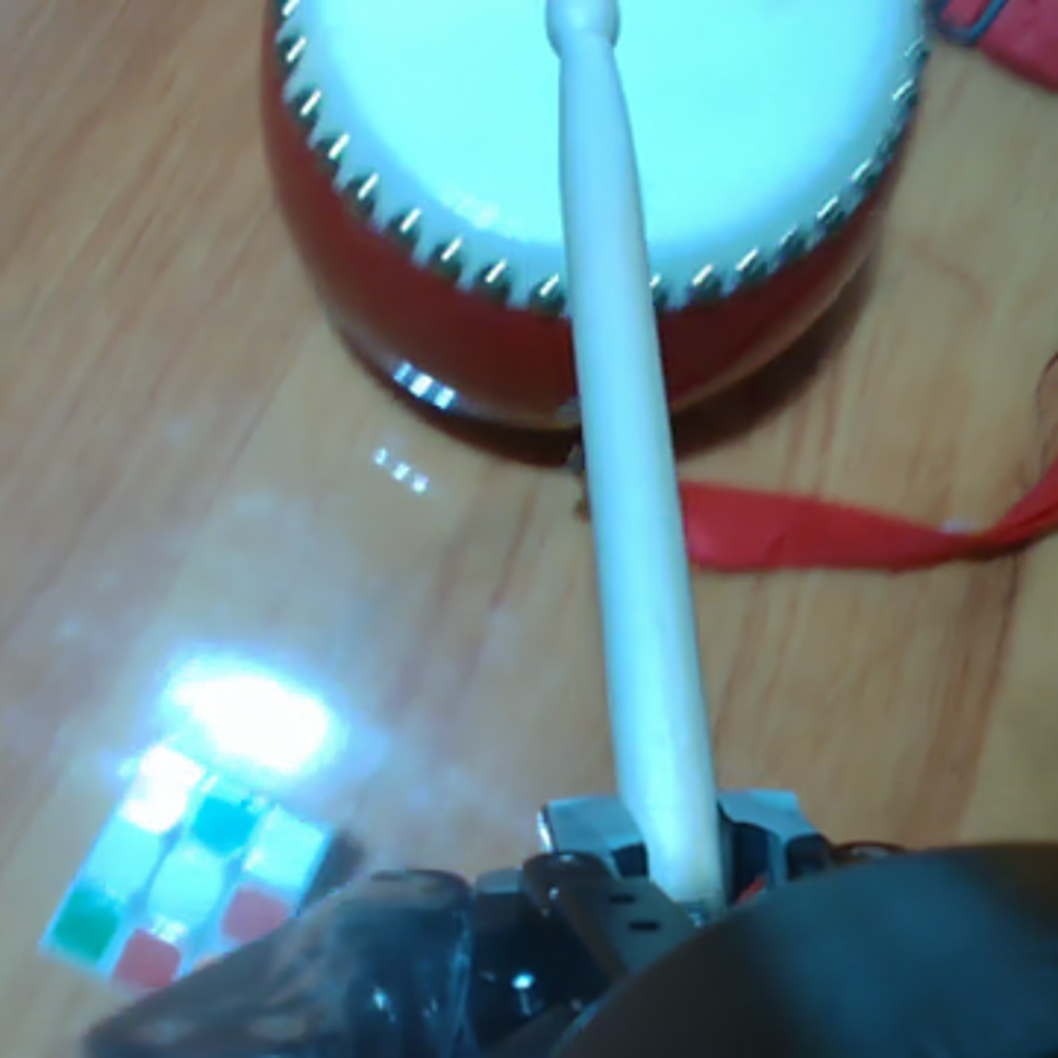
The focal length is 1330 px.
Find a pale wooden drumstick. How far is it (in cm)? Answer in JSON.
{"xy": [621, 442], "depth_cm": 20.2}
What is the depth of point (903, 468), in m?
0.424
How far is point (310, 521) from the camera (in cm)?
41.8
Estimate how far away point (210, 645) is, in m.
0.409
